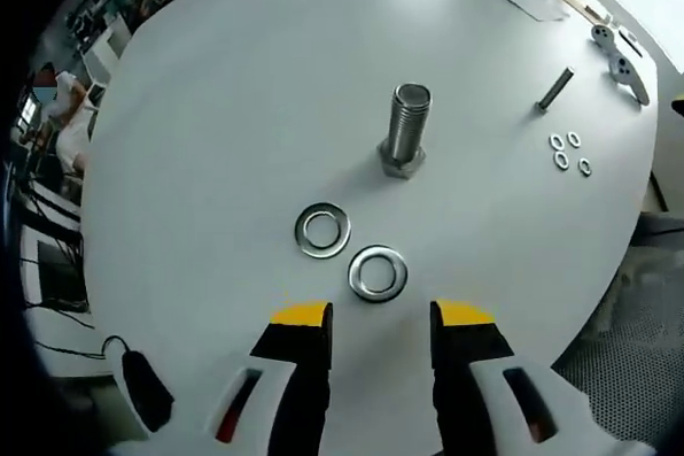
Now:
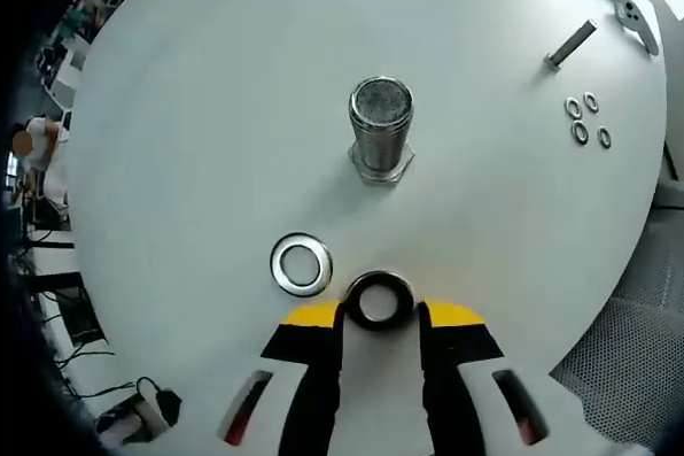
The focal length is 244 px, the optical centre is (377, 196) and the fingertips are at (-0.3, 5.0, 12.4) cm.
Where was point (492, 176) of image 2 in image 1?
[485, 184]
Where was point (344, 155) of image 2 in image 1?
[372, 150]
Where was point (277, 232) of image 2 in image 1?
[306, 201]
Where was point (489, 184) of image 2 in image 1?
[482, 190]
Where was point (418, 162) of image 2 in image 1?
[427, 164]
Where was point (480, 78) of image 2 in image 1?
[479, 113]
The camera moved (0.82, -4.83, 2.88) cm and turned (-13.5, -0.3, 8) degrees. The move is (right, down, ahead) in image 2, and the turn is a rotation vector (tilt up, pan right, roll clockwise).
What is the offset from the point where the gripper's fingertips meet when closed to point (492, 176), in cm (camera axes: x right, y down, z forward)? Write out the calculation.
Match in image 1: (485, 184)
Lens distortion: small
With the camera's turn undone = (485, 184) rotated by (13.5, 0.3, -8) degrees = (485, 109)
Disparity in y = 109 − 176 = -67 px
Pixels from centre = 109 − 196 = -87 px
Depth = (focal length × move down − pixels from centre × move ahead) / disparity = (244 × (-4.83) − (-87) × 2.88) / (-67) = (-1178.52 − (-250.56)) / (-67) = -927.96 / (-67) = 13.9 cm
Right of the camera ≈ 7.2 cm
Down from the camera ≈ -1.3 cm
Offset = (right, down, depth) − fingertips = (7.2, -1.3, 13.9) − (-0.3, 5.0, 12.4) = (7.5, -6.3, 1.5) cm
Would the fingertips close on that exact spot? no
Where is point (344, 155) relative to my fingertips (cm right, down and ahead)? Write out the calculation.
Match in image 1: (372, 150)
Lens distortion: small
With the camera's turn undone = (372, 150) rotated by (13.5, 0.3, -8) degrees = (362, 88)
Disparity in y = 88 − 155 = -67 px
Pixels from centre = 88 − 196 = -108 px
Depth = (focal length × move down − pixels from centre × move ahead) / disparity = (244 × (-4.83) − (-108) × 2.88) / (-67) = (-1178.52 − (-311.04)) / (-67) = -867.48 / (-67) = 12.9 cm
Right of the camera = (x − centre x) × depth / focal length = (344 − 377) × 12.9 / 244 = -1.7 cm
Down from the camera = (y − centre y) × depth / focal length = (155 − 196) × 12.9 / 244 = -2.2 cm
Offset = (right, down, depth) − fingertips = (-1.7, -2.2, 12.9) − (-0.3, 5.0, 12.4) = (-1.4, -7.2, 0.5) cm
Would the fingertips close on that exact spot? no
